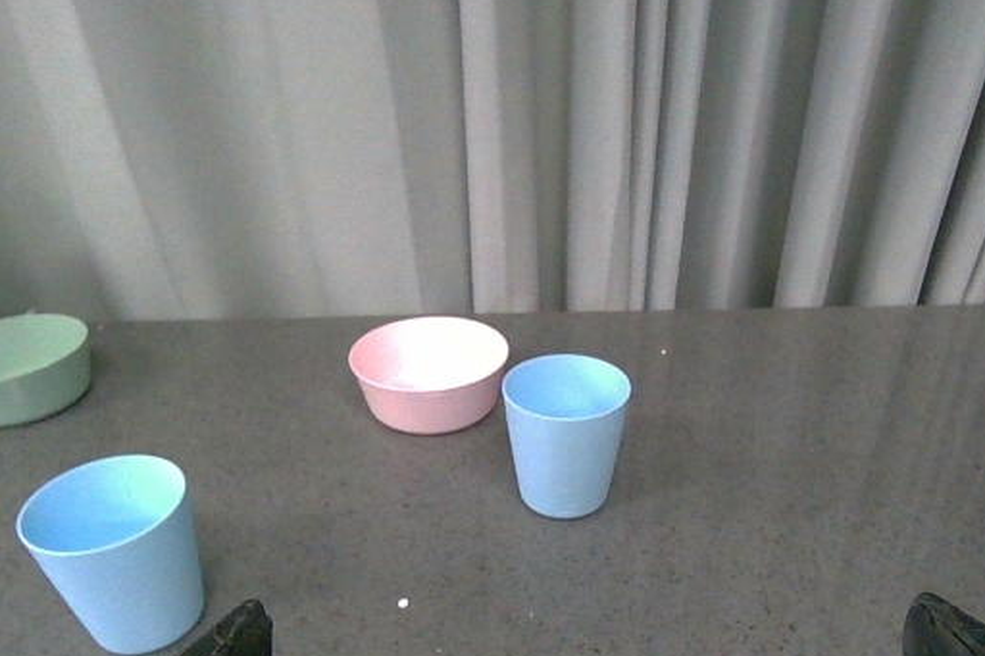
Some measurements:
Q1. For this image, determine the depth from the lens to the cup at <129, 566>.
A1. From the viewpoint of this photo, the cup at <129, 566> is 357 mm away.

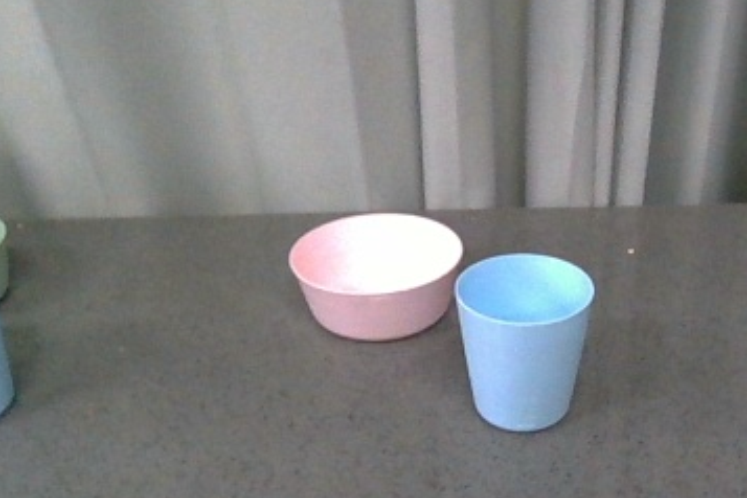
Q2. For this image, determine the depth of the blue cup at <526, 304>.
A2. From the viewpoint of this photo, the blue cup at <526, 304> is 501 mm away.

